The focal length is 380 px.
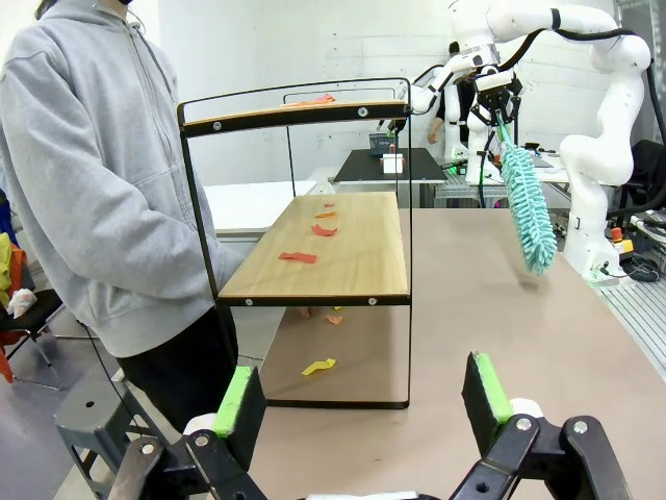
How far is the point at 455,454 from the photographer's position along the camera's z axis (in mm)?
352

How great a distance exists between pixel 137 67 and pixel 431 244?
715mm

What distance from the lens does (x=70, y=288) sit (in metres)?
0.441

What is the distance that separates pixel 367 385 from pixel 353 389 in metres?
0.020

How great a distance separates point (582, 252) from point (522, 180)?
15.36 inches

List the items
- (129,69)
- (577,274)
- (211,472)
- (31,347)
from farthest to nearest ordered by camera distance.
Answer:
1. (31,347)
2. (577,274)
3. (129,69)
4. (211,472)

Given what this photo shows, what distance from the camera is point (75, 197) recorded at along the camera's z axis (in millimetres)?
357

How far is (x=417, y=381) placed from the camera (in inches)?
18.37

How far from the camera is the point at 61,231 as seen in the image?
1.191ft

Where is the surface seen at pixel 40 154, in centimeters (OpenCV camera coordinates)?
(-32.9, -11.3, 31.9)

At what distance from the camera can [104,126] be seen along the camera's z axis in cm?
41.2

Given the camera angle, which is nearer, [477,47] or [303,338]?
[303,338]

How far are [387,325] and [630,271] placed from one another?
2.887 ft

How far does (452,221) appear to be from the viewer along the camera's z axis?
101.0 centimetres

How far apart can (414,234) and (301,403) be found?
59.7 cm

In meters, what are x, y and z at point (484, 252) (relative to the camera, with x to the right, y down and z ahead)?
(0.343, -0.008, 0.813)

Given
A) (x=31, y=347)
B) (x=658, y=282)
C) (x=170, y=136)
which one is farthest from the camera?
(x=31, y=347)

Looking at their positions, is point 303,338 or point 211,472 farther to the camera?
point 303,338

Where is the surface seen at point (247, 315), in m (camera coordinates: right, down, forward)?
(-0.544, 0.370, 2.307)

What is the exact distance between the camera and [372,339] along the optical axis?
0.563 meters

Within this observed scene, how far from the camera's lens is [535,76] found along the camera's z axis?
3.048m

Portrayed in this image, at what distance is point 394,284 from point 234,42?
2.917 metres

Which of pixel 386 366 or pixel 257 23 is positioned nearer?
pixel 386 366
